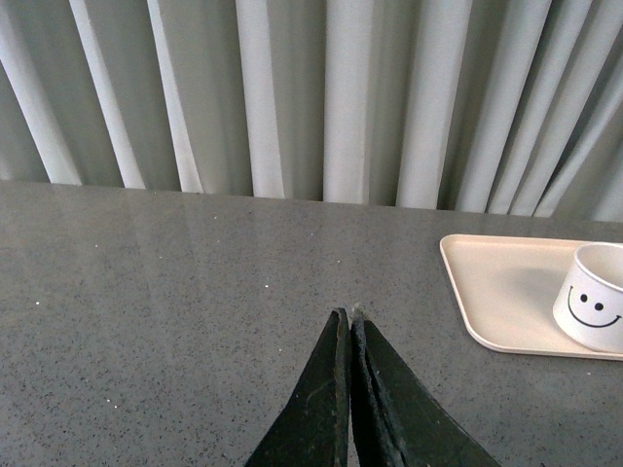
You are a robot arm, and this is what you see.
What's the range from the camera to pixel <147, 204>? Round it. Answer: About 0.68 m from the camera.
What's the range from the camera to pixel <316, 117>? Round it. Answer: About 0.64 m from the camera.
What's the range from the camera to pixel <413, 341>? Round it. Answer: About 0.42 m from the camera.
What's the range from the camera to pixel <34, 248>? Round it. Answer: About 0.56 m from the camera.
